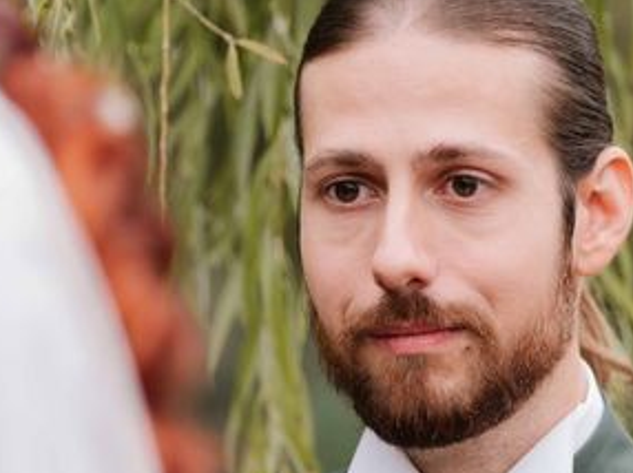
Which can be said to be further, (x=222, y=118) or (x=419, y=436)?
(x=222, y=118)

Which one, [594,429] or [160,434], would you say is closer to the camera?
[160,434]

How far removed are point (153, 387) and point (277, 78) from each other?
176 cm

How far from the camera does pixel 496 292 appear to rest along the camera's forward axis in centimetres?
260

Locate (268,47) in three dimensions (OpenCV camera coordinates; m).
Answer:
(-0.07, -0.29, 3.31)

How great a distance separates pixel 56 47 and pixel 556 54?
67cm

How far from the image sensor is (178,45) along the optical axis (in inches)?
138

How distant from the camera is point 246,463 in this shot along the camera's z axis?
352 cm

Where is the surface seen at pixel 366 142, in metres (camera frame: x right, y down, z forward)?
(0.06, -0.12, 2.63)

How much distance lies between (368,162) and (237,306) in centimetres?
94

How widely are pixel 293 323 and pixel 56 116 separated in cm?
186

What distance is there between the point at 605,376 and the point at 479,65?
62 centimetres

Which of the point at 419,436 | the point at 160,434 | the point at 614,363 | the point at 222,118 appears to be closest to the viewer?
the point at 160,434

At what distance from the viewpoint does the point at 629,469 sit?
2719 mm

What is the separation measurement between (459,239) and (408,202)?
78 millimetres

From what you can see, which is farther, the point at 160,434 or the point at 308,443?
the point at 308,443

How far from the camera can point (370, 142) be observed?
2630mm

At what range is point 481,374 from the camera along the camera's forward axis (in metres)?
2.59

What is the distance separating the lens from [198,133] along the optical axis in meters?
3.52

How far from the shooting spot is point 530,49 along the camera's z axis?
2.74 m

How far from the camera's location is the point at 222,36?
10.7 feet

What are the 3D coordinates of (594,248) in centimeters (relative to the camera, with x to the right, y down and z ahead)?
(37, 2, 280)

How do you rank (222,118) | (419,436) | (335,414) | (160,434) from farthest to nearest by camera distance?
(335,414), (222,118), (419,436), (160,434)
